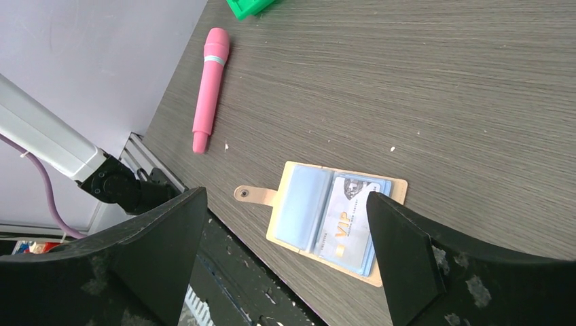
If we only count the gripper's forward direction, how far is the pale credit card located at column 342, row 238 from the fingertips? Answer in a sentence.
It's 0.051m.
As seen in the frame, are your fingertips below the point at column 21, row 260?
No.
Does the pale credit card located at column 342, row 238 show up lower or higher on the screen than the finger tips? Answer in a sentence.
The pale credit card located at column 342, row 238 is lower in the camera image.
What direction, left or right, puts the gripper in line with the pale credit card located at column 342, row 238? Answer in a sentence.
For the pale credit card located at column 342, row 238, it's right.
